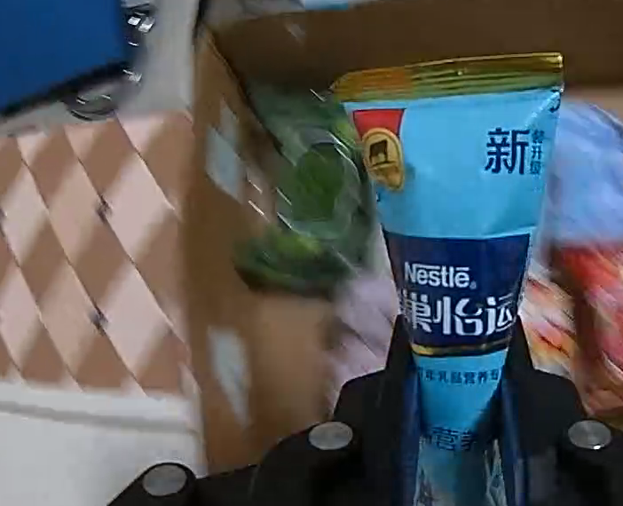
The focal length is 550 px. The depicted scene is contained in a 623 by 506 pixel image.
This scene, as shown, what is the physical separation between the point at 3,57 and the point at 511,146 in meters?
0.877

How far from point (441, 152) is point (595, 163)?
0.270 m

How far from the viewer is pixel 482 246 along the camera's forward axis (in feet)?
0.253

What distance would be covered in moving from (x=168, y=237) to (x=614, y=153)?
0.306 metres

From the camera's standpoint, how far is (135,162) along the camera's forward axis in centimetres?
40.1

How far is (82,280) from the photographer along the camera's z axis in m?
0.392

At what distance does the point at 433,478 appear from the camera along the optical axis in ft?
0.344

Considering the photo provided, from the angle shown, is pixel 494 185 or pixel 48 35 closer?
pixel 494 185

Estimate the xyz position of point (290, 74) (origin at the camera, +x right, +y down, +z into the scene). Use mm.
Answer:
(-16, -109, 327)

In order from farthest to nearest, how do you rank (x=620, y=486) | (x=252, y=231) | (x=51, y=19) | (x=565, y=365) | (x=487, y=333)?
(x=51, y=19) → (x=252, y=231) → (x=565, y=365) → (x=487, y=333) → (x=620, y=486)

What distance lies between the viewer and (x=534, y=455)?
0.253 feet

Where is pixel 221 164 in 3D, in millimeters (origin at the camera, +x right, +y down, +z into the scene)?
(-53, -50, 314)

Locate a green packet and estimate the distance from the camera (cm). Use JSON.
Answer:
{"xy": [303, 197], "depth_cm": 32.3}

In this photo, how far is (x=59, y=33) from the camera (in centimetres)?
70.3

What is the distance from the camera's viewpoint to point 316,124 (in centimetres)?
33.2

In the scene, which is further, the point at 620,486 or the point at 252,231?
the point at 252,231

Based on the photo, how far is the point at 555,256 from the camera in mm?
301

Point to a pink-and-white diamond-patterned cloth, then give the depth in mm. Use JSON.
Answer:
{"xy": [48, 239], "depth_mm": 405}

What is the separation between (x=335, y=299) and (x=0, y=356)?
288 millimetres
